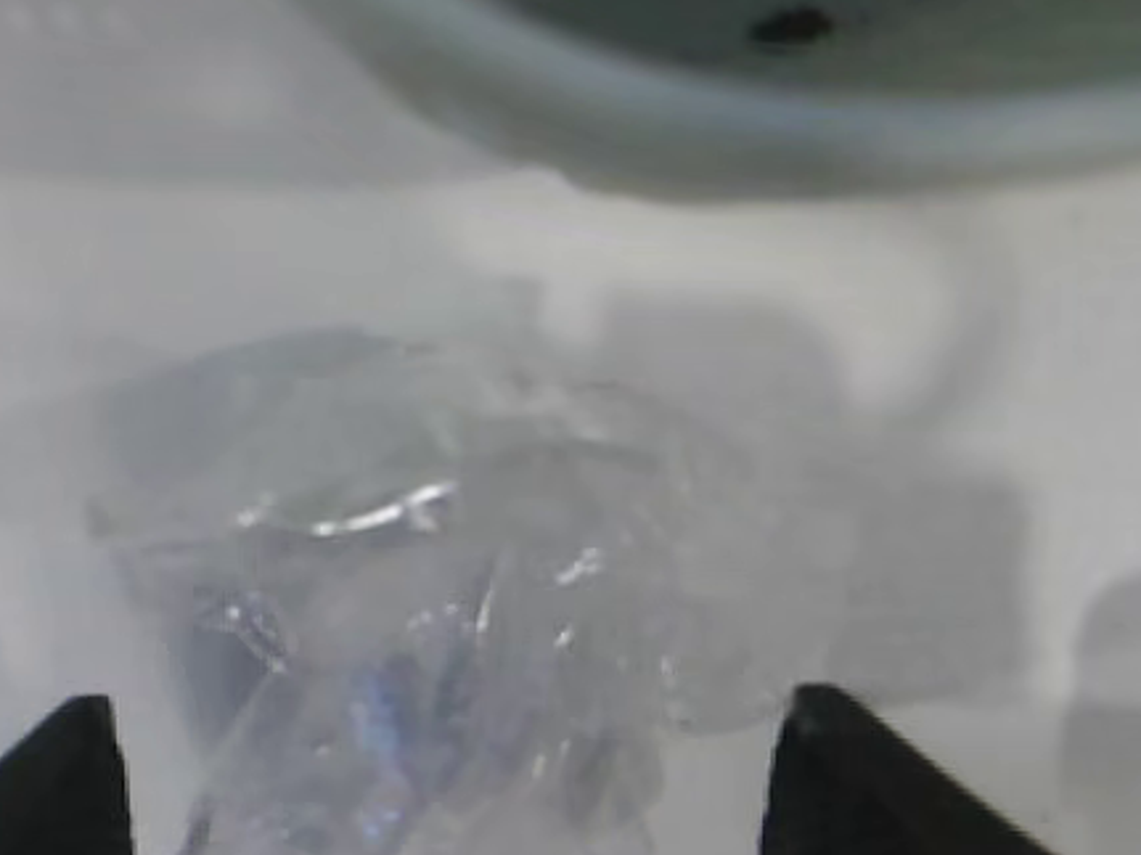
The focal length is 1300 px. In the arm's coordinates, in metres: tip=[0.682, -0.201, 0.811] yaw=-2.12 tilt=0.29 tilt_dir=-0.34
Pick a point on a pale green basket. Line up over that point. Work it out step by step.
Pale green basket: pixel (660, 109)
Where the gripper would land: (444, 684)
Offset right in the image ≈ 0.021 m
Offset up in the image ≈ 0.059 m
Image right, in the arm's axes = (cos(yaw), sin(yaw)) = (cos(-2.12), sin(-2.12)) = (-0.522, -0.853)
Image up, in the arm's axes = (-sin(yaw), cos(yaw)) = (0.853, -0.522)
Move = offset right × image right + offset up × image up = 0.021 × (-0.522, -0.853) + 0.059 × (0.853, -0.522) = (0.039, -0.049) m
Target = tip + move = (0.682, -0.201) + (0.039, -0.049) = (0.721, -0.250) m
Length of the move = √(0.039² + (-0.049)²) = 0.063 m
Lined up to begin with (within 0.02 m)? 0.063 ≥ 0.02, so no
